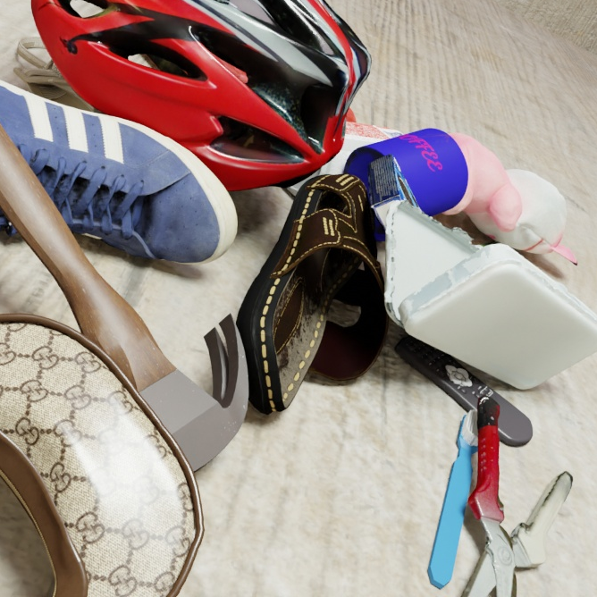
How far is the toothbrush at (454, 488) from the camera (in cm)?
53.2
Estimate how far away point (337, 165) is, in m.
0.770
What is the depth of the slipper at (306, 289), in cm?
58.5
